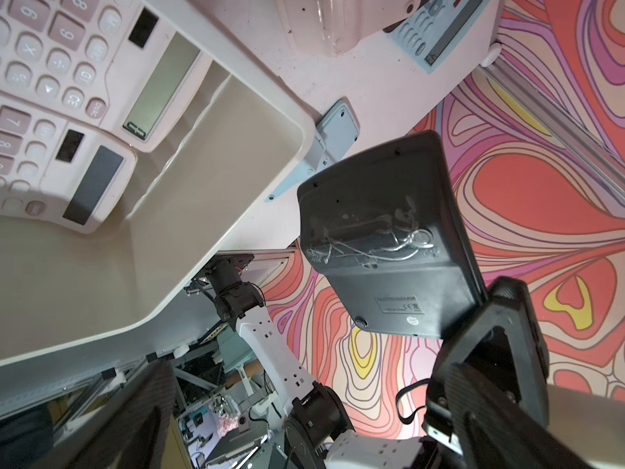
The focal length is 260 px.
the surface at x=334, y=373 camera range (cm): 82
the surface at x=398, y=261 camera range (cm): 17
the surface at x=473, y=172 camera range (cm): 67
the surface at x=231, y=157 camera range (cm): 26
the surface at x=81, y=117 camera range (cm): 23
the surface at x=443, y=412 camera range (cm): 19
